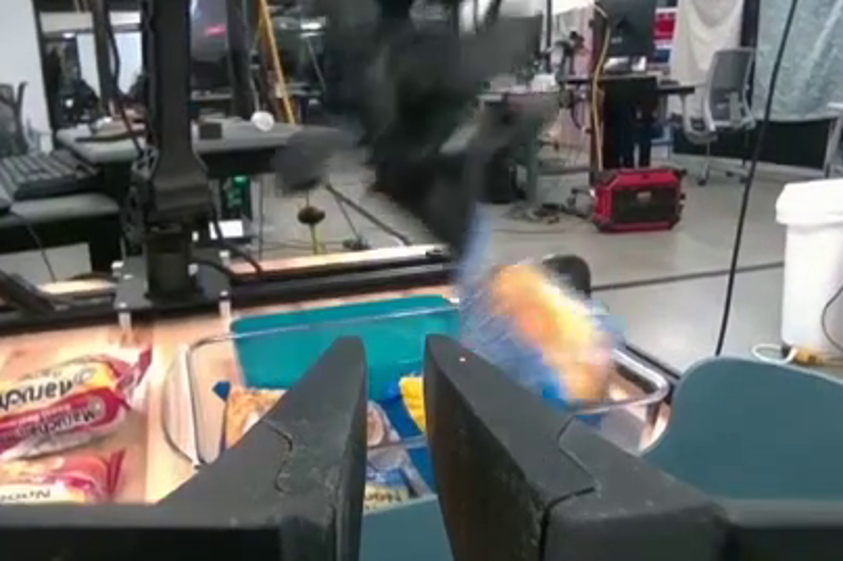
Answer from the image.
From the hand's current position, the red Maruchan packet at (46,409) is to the left.
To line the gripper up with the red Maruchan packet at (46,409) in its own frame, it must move 22.1 centimeters down.
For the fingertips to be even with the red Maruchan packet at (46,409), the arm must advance 30.8 centimeters.
